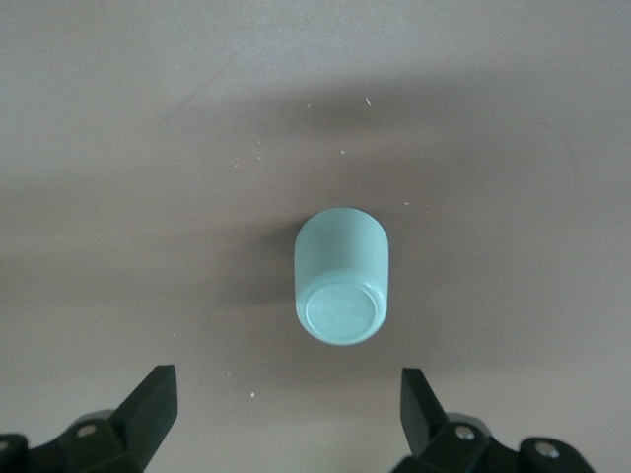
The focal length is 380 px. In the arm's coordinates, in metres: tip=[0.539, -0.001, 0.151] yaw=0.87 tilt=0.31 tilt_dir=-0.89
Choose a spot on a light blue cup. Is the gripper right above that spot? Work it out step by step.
Light blue cup: pixel (340, 261)
Going straight down, the gripper lands at: (305, 289)
Error right in the picture ≈ 0.021 m
Error up in the picture ≈ 0.011 m
Picture right, in the arm's axes = (cos(yaw), sin(yaw)) = (cos(0.87), sin(0.87)) = (0.645, 0.764)
Picture up, in the arm's axes = (-sin(yaw), cos(yaw)) = (-0.764, 0.645)
Move = error right · picture right + error up · picture up = 0.021 · (0.645, 0.764) + 0.011 · (-0.764, 0.645) = (0.005, 0.023) m
Goal = tip + move = (0.539, -0.001) + (0.005, 0.023) = (0.544, 0.022) m
Distance to move = √(0.005² + 0.023²) = 0.024 m
Lined up (within 0.02 m)? 0.024 ≥ 0.02, so no
